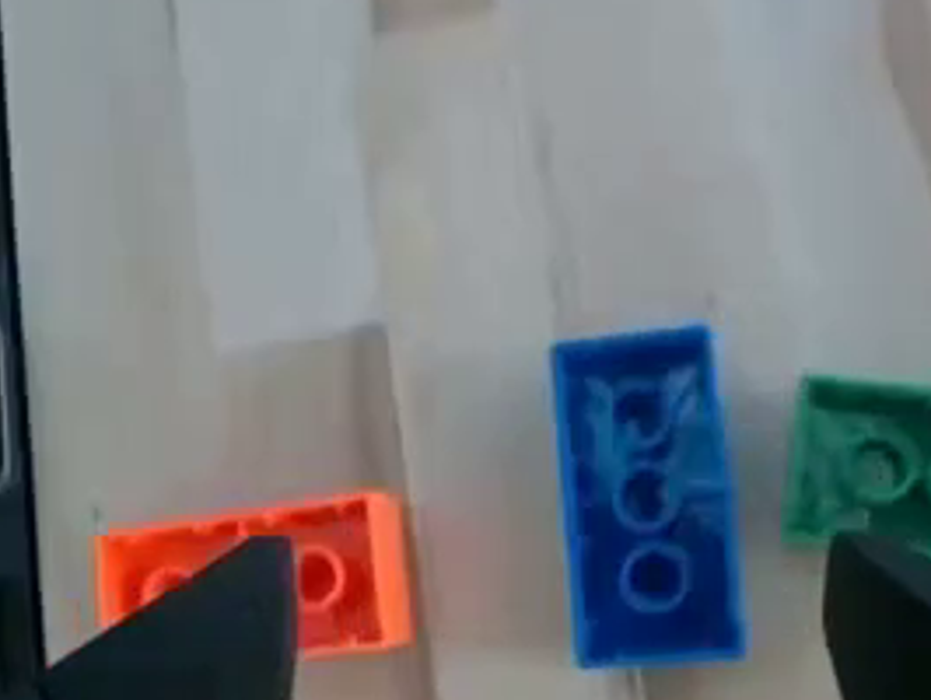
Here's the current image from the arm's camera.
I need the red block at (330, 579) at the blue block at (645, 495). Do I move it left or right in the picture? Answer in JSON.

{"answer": "right"}

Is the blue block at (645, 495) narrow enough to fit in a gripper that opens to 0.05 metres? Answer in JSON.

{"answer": true}

